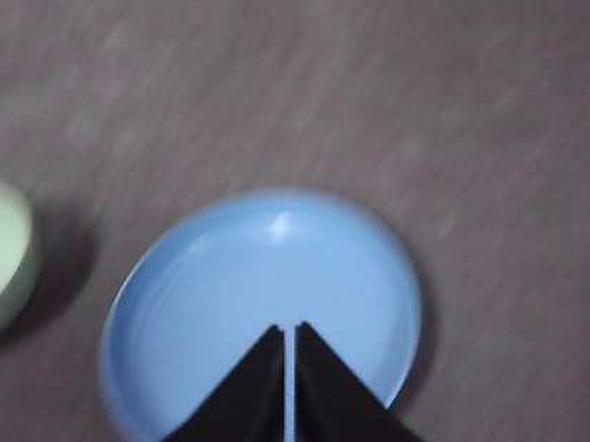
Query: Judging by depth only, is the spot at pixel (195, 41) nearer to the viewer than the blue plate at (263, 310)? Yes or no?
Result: no
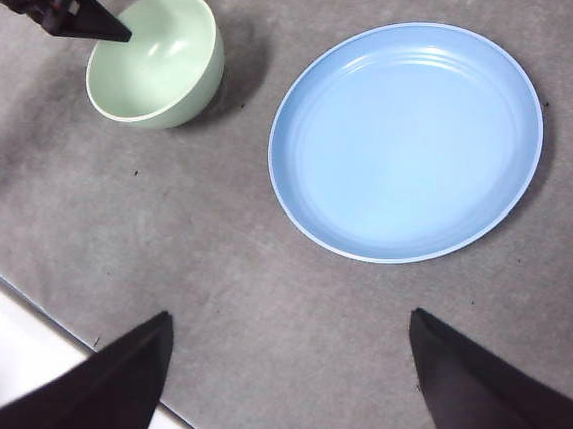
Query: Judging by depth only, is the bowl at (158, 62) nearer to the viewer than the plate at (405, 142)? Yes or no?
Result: no
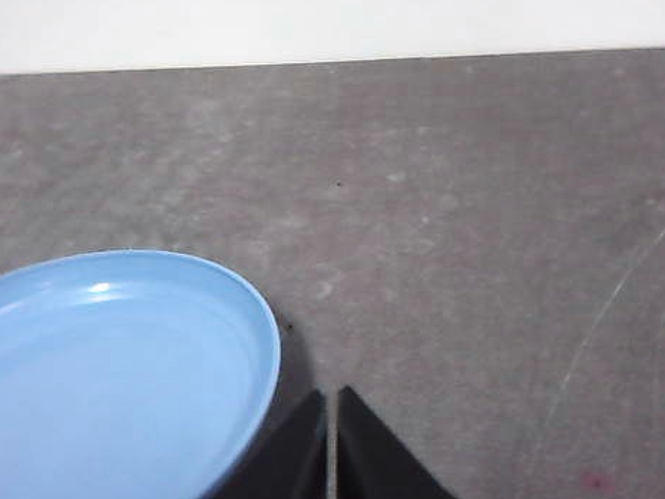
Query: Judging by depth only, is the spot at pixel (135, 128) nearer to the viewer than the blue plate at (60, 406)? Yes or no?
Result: no
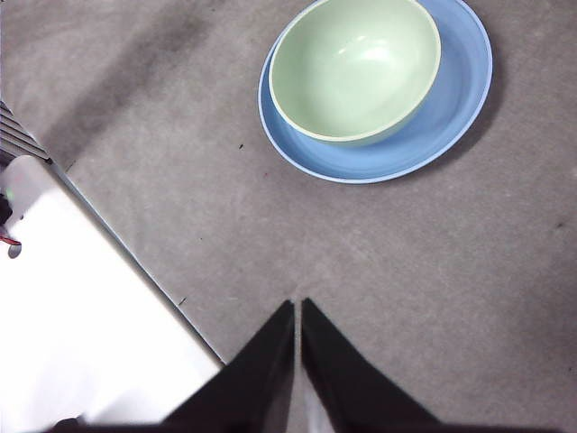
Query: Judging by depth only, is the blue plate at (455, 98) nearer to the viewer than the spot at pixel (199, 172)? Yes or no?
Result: yes
